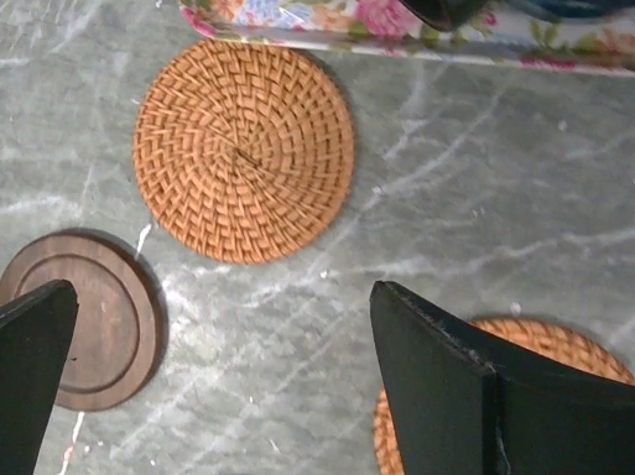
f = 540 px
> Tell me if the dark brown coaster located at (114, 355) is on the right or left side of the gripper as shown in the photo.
Left.
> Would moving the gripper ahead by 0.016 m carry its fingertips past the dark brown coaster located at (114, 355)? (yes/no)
No.
